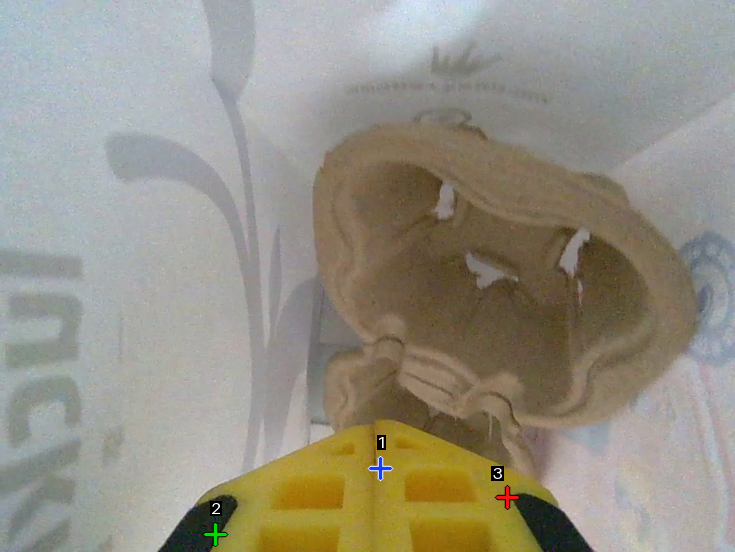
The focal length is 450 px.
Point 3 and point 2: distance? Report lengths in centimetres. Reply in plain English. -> distance from point 3 to point 2 is roughly 4 centimetres
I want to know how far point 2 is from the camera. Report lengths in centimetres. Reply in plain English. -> The distance between the camera and point 2 comes out to 6 centimetres.
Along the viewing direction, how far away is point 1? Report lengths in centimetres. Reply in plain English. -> Point 1 sits 7 centimetres from the camera.
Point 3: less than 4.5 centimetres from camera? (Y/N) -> N
